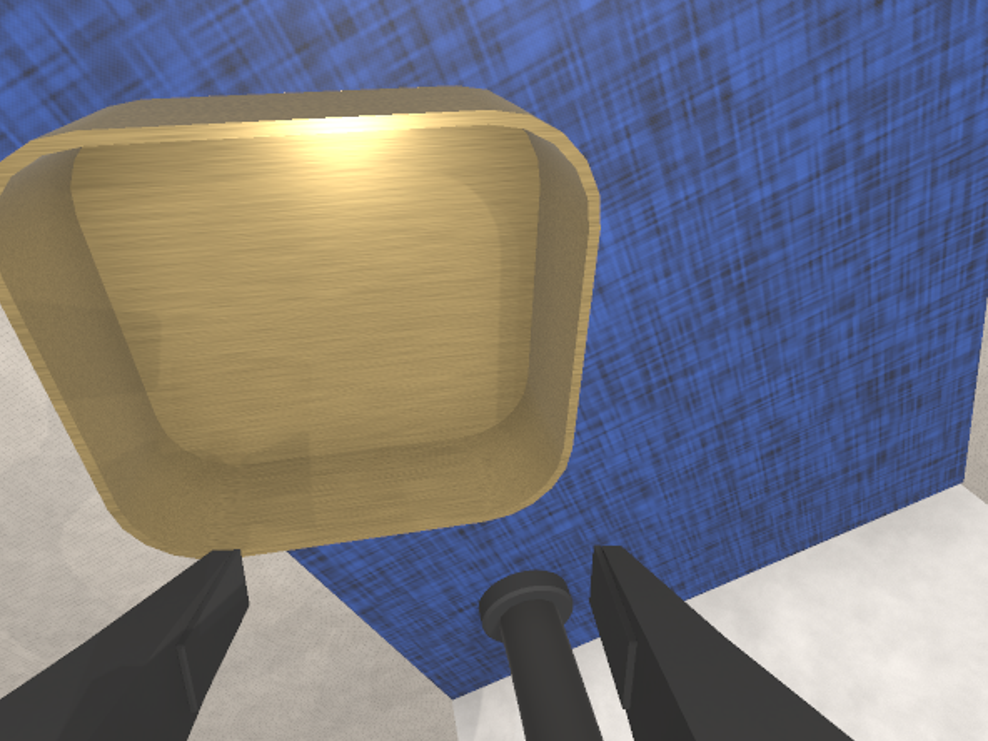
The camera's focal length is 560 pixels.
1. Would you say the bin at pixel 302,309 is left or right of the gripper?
Left
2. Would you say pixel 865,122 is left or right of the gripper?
Right
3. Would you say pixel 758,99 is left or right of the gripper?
Right
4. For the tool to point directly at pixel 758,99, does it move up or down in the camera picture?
Up
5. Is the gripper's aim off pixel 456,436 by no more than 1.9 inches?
No
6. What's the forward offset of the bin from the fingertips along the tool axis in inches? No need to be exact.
About 9 inches
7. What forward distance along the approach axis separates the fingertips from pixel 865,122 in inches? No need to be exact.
About 10 inches
